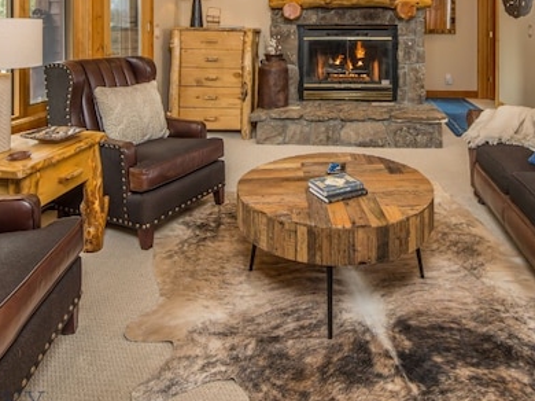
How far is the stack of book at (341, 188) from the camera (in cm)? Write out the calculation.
Edge pixels: (310, 192), (361, 181)
True size ≈ 22.7 cm
Size in pixels = sqrt((361 - 310)^2 + (192 - 181)^2) = 52 px
Focal length ≈ 560 px
Distance = focal length * true size / size in pixels = 560 * 22.7 / 52 = 244.5 cm
